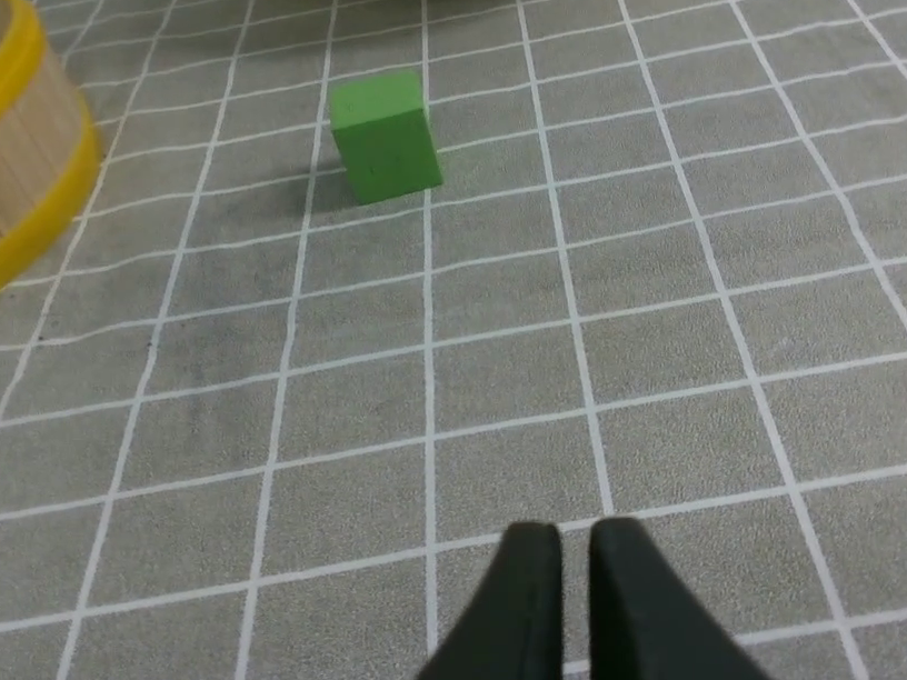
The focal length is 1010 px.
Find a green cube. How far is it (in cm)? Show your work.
Pixel: (377, 103)
Endpoints: (369, 76), (396, 196)
Apparent size = √((396 − 369)² + (196 − 76)²) = 123 px
Actual size ≈ 4.7 cm
Depth = focal length × actual size / apparent size = 1010 × 4.7 / 123 = 38.6 cm
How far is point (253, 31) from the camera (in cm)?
53.6
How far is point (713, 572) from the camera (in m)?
0.25
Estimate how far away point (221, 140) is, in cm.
45.7
